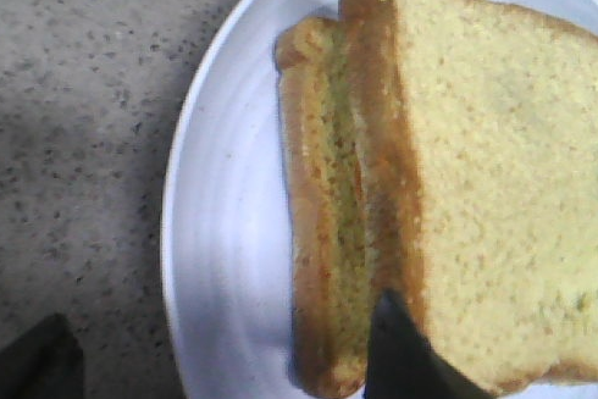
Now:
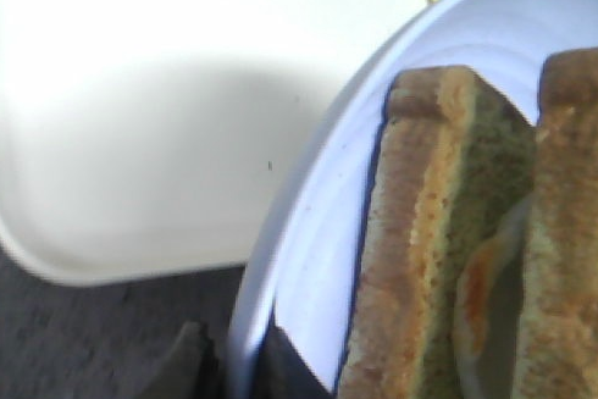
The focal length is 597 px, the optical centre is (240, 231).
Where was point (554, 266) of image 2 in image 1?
moved
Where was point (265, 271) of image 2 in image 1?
moved
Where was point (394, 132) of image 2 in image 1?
moved
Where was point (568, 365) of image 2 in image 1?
moved
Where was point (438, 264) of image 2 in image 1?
moved
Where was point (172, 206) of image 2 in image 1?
out of view
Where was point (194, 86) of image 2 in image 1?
out of view
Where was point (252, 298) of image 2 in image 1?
moved
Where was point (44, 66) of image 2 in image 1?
out of view
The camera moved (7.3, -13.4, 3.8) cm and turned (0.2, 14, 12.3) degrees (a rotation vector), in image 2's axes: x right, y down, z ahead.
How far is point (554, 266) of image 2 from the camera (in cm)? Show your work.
Same point in image 1: it moved, so can't triangulate
Estimated depth ≈ 13.1 cm
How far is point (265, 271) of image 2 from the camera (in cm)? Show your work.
Same point in image 1: it moved, so can't triangulate
Estimated depth ≈ 11.0 cm
